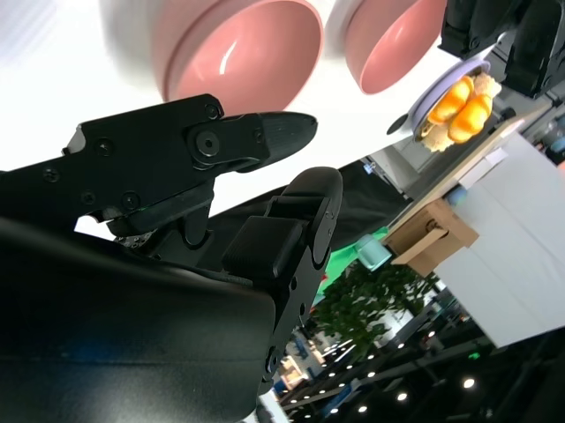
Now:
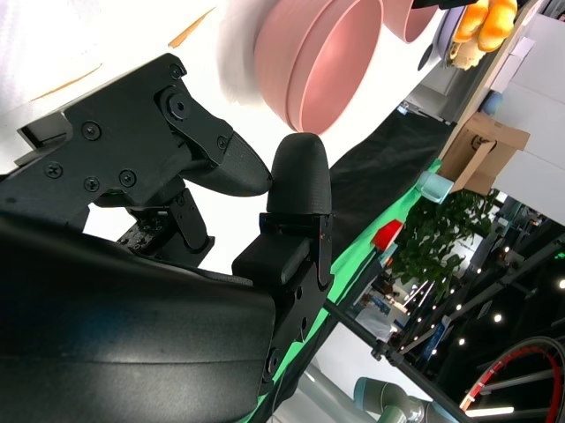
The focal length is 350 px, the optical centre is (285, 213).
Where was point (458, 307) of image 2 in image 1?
[370, 374]
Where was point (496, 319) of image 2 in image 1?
[400, 397]
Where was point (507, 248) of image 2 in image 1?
[431, 333]
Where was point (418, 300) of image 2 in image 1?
[337, 356]
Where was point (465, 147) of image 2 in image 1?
[420, 227]
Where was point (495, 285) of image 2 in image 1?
[410, 365]
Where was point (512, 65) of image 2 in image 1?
[482, 168]
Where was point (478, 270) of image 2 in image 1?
[400, 345]
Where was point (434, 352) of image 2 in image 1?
[334, 411]
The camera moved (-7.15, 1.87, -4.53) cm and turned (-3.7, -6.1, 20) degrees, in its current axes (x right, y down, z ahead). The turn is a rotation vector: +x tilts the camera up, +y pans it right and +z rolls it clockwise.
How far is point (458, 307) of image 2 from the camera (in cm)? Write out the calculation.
Same point in image 1: (370, 374)
Lens distortion: small
Without the rotation = (370, 374) rotated by (3.7, 6.1, -20) degrees = (455, 308)
Shift in x = 455 − 458 = -3 px, too small to triangulate
Depth ≈ 504.3 cm
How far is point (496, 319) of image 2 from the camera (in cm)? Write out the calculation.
Same point in image 1: (400, 397)
Lens distortion: small
Without the rotation = (400, 397) rotated by (3.7, 6.1, -20) degrees = (493, 321)
Shift in x = 493 − 496 = -3 px, too small to triangulate
Depth ≈ 487.2 cm
